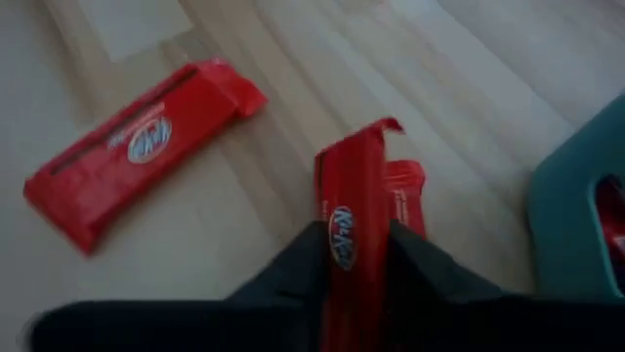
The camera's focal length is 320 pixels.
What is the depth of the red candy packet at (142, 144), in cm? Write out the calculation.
True span ≈ 8.8 cm
Edge pixels: (53, 221), (231, 68)
Span in pixels = √((231 − 53)² + (221 − 68)²) = 235 px
Distance = focal length × true span ÷ span in pixels = 320 × 8.8 ÷ 235 = 12.0 cm
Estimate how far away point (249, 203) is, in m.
0.12
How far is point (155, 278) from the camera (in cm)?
11.1
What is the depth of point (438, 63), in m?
0.16
